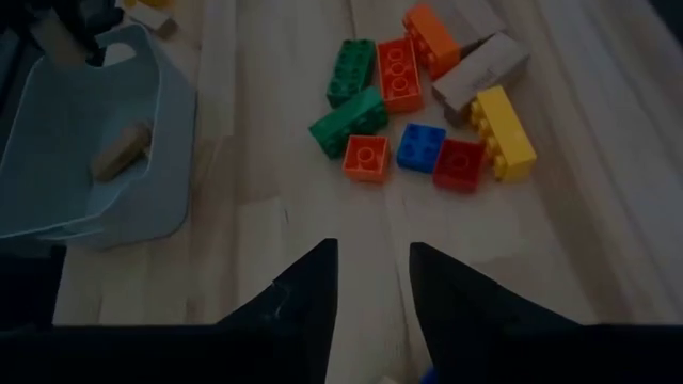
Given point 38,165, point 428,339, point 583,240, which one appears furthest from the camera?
point 38,165

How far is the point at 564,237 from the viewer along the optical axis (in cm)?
24.0

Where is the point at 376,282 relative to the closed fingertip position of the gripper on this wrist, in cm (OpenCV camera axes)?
(1.3, 4.8, 15.4)

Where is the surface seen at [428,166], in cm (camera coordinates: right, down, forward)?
(6.5, -2.1, 26.8)

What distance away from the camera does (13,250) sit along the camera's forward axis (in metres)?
0.297

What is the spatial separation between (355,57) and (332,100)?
46 mm

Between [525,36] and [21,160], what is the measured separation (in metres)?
0.472

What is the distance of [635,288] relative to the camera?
0.219m

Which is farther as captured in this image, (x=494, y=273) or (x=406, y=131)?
(x=406, y=131)

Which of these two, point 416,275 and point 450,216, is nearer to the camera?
point 416,275

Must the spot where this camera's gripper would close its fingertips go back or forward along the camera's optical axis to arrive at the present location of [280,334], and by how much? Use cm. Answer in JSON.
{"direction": "back", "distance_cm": 6.0}

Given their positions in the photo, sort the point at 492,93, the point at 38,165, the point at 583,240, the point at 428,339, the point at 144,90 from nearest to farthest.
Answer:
1. the point at 428,339
2. the point at 583,240
3. the point at 492,93
4. the point at 38,165
5. the point at 144,90

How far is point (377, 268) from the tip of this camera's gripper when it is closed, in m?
0.163

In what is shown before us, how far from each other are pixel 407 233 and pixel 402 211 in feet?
0.059

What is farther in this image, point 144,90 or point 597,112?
point 144,90

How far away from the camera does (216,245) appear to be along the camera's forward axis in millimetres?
312

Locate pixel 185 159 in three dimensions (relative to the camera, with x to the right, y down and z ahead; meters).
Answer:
(-0.159, -0.035, 0.341)

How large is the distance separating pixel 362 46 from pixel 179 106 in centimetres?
18.9

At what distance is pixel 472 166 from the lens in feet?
0.832

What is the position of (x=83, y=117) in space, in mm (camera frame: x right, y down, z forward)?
(-292, -86, 381)

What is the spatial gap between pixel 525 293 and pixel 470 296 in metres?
0.198

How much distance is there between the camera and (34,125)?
332mm

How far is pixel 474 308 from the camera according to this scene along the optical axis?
6.5cm

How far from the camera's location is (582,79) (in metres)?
0.276

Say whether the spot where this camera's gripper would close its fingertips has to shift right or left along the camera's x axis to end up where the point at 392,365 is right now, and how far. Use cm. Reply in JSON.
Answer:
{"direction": "right", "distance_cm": 2.2}

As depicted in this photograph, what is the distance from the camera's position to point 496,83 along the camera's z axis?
0.898ft

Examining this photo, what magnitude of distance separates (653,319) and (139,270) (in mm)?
401
